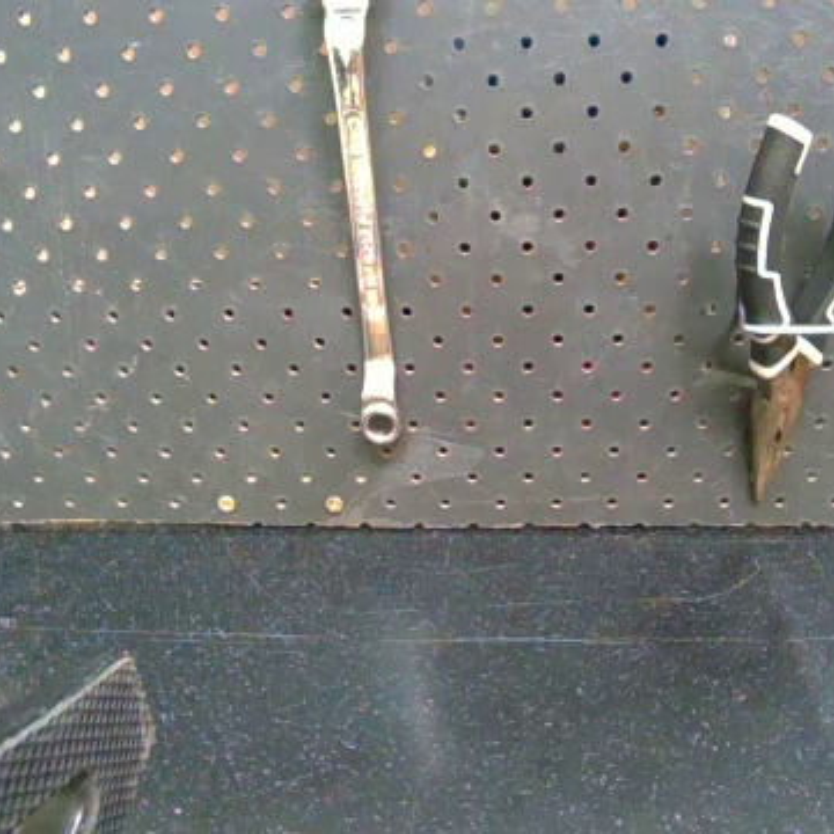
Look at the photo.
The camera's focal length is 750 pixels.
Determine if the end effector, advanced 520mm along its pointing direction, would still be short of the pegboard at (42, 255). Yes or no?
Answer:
no
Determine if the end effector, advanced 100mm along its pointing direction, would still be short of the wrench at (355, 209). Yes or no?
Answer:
yes
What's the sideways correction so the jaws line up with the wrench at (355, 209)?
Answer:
I'd say 71mm to the left.
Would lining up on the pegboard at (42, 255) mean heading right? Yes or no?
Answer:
no
